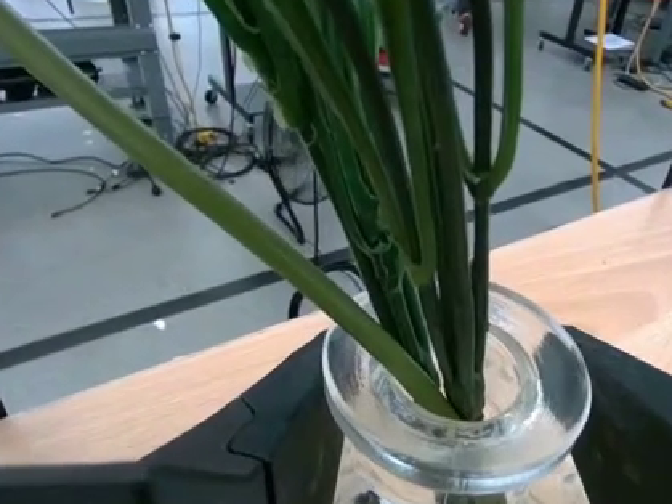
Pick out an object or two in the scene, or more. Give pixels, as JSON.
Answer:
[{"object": "clear glass vase", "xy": [465, 461]}]

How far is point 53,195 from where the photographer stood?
5.486 feet

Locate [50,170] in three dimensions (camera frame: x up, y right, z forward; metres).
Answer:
(0.257, -0.900, 1.758)

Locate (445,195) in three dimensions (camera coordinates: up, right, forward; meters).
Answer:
(0.007, 0.014, 0.067)

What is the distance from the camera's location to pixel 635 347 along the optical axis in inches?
12.09

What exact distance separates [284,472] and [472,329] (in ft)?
0.113

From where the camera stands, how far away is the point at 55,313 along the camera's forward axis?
1333 millimetres

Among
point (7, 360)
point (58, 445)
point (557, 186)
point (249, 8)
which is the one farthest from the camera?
point (557, 186)

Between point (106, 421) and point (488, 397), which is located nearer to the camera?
point (488, 397)

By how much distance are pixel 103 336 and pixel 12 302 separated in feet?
0.891

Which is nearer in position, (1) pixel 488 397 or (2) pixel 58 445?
(1) pixel 488 397

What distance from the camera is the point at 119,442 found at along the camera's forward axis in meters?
0.278

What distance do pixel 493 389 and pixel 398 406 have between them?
17 millimetres

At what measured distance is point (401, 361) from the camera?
79 millimetres

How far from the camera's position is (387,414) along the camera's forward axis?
0.084 metres

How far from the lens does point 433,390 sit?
84 millimetres

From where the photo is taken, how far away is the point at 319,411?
0.080 meters

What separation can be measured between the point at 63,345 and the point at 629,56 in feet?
9.324
